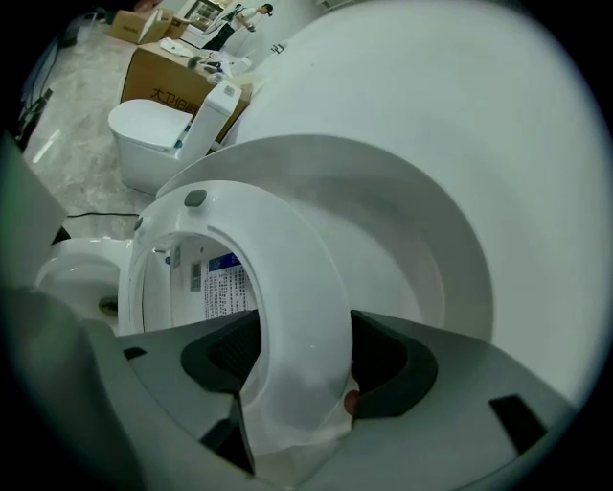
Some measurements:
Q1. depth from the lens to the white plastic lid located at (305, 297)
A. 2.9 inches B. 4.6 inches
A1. A.

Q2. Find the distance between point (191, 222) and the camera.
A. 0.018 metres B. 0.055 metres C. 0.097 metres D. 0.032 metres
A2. C.

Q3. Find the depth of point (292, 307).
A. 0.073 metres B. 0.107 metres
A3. A.

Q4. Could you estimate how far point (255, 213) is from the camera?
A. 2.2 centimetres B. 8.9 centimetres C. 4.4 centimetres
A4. B.

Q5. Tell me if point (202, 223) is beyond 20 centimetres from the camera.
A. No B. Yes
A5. A.

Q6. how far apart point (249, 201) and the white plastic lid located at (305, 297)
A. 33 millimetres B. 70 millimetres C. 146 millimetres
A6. B.

